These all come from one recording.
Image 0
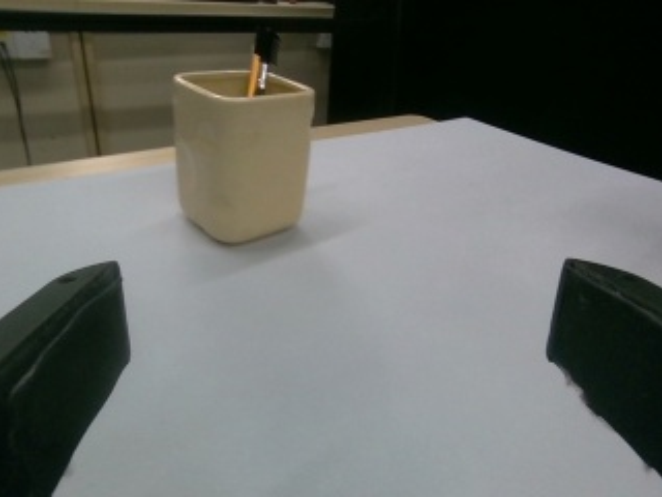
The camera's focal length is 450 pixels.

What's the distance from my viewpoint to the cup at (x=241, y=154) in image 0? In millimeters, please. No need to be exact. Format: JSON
{"result_mm": 291}
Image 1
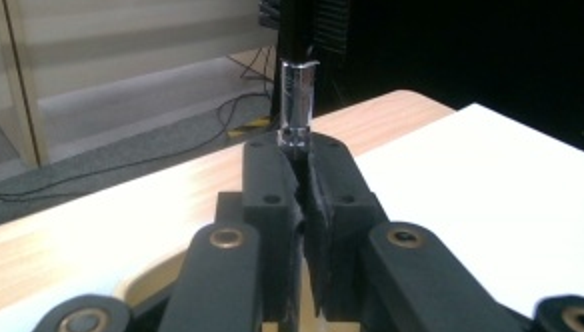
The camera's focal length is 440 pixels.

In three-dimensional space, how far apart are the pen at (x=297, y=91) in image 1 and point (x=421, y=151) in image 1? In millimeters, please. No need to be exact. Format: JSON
{"result_mm": 401}
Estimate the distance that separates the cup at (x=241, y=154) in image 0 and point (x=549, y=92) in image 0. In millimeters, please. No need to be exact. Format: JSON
{"result_mm": 1042}
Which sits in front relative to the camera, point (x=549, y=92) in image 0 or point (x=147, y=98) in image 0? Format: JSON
{"result": "point (x=549, y=92) in image 0"}
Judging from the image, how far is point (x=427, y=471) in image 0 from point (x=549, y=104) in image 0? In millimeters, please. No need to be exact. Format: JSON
{"result_mm": 1120}
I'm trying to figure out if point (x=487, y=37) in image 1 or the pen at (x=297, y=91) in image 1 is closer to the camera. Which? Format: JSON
{"result": "pen at (x=297, y=91) in image 1"}
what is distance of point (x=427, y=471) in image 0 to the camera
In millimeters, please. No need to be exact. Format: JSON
{"result_mm": 198}
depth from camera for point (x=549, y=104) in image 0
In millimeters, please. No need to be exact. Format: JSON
{"result_mm": 1112}
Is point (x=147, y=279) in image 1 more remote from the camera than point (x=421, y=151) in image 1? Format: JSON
{"result": false}
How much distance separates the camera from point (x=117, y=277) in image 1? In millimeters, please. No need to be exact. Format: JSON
{"result_mm": 278}
